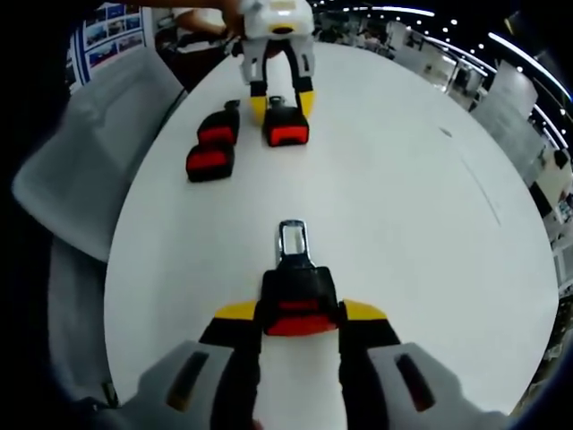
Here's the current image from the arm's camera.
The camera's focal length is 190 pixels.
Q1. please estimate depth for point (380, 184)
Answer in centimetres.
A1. about 19.7 cm

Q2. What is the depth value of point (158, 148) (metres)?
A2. about 0.227 m

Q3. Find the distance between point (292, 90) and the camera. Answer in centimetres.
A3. about 32.9 cm

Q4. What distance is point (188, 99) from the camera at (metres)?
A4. about 0.320 m

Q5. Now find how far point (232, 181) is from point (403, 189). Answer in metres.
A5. about 0.195 m

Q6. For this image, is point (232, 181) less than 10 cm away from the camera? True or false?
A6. false

